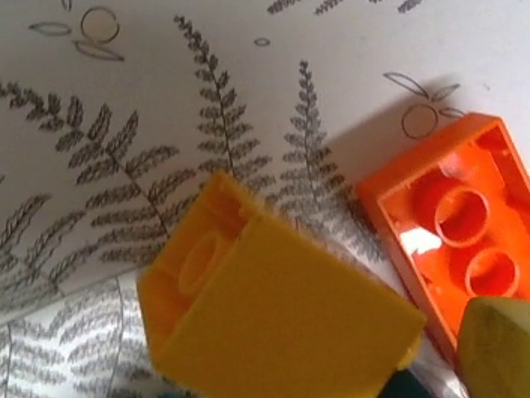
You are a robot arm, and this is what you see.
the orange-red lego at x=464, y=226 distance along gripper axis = 0.033 m
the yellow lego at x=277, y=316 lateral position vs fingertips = right by 0.014 m
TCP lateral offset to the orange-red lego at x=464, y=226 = right by 0.059 m
